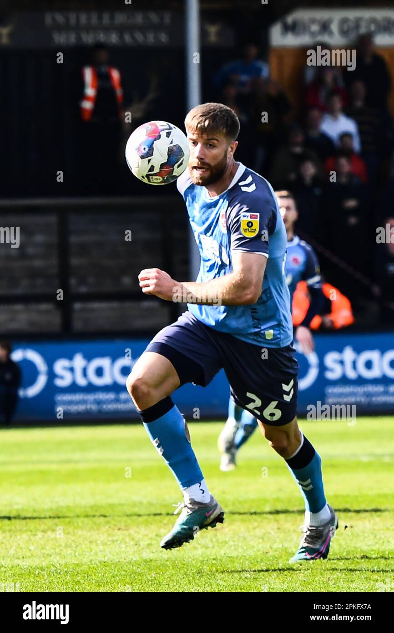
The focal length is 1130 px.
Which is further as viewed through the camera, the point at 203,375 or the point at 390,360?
the point at 390,360

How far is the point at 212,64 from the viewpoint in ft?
66.0

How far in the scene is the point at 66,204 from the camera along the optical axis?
61.8ft

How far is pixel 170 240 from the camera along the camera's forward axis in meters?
19.0

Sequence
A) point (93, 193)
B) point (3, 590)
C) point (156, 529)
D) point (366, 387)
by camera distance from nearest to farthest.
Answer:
point (3, 590), point (156, 529), point (366, 387), point (93, 193)

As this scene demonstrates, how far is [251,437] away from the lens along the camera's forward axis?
1440cm

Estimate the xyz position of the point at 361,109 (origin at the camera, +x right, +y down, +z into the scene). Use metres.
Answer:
(2.73, -3.42, 18.80)

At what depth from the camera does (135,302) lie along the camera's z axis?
62.0 feet

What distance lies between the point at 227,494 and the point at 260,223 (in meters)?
3.57

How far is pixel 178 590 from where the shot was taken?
16.7ft

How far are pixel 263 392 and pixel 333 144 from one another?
12.5 meters

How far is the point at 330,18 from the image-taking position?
827 inches

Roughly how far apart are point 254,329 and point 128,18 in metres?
15.1

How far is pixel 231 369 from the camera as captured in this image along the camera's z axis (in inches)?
230

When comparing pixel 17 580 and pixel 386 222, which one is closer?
pixel 17 580

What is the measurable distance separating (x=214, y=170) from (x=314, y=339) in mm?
10712

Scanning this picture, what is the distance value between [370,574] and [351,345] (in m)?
10.9

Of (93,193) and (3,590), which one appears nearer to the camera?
(3,590)

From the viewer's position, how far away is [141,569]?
223 inches

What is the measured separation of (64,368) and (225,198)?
10.5 metres

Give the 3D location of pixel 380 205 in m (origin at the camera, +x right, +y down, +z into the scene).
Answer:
(2.84, -1.72, 17.56)

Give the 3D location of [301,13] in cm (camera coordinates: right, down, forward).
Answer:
(194, -559, 2098)

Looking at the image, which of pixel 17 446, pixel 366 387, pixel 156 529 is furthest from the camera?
pixel 366 387
